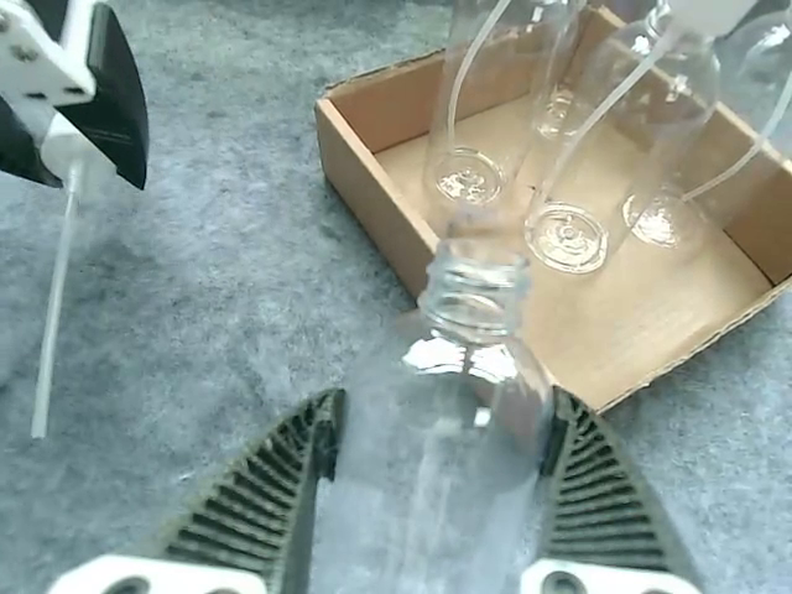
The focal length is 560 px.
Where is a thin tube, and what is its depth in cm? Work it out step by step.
Position in the image: (76, 173)
Opposite edges: (37, 438), (77, 161)
Size in the image = √((77 − 37)² + (438 − 161)²) = 280 px
Real size ≈ 9.2 cm
Depth = focal length × real size ÷ size in the image = 560 × 9.2 ÷ 280 = 18.4 cm
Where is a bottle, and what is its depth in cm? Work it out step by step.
Position in the image: (449, 405)
Opposite edges: (348, 404), (544, 442)
Size in the image = √((544 − 348)² + (442 − 404)²) = 200 px
Real size ≈ 4.0 cm
Depth = focal length × real size ÷ size in the image = 560 × 4.0 ÷ 200 = 11.2 cm
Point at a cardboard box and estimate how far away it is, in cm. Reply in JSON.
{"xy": [614, 328], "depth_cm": 22.2}
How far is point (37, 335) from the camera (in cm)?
19.6
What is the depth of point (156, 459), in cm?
18.0
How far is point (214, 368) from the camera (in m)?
0.20
